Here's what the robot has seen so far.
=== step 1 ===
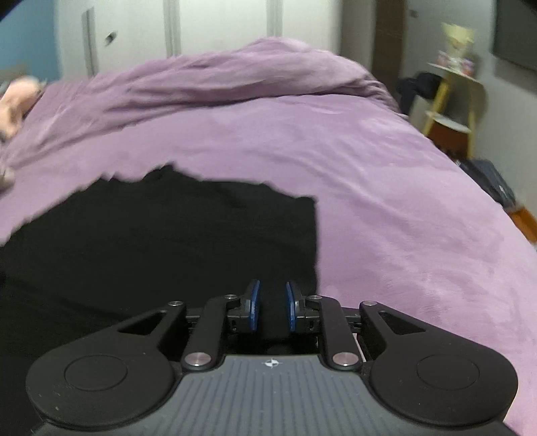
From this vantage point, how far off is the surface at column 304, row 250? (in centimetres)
20.4
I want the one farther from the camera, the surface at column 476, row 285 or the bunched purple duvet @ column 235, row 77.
bunched purple duvet @ column 235, row 77
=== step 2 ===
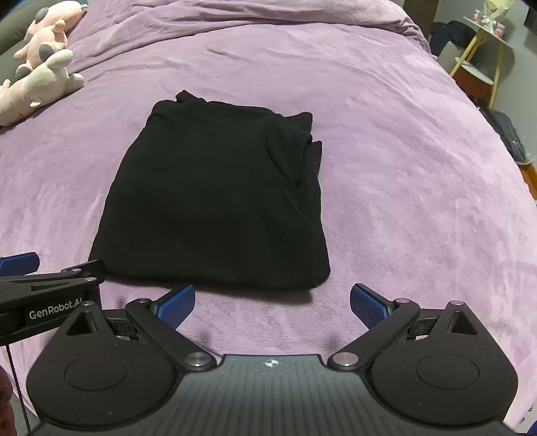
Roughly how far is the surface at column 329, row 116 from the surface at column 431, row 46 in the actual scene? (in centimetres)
228.7
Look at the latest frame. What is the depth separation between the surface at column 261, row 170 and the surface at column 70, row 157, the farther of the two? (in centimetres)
7.9
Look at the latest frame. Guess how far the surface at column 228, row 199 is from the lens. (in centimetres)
21.6
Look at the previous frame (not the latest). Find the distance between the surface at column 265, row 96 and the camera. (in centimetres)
67.9
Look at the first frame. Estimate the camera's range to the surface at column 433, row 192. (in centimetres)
28.2
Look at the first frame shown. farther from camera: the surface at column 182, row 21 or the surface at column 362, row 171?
surface at column 182, row 21
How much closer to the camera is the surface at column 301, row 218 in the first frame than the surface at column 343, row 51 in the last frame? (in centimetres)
24.4
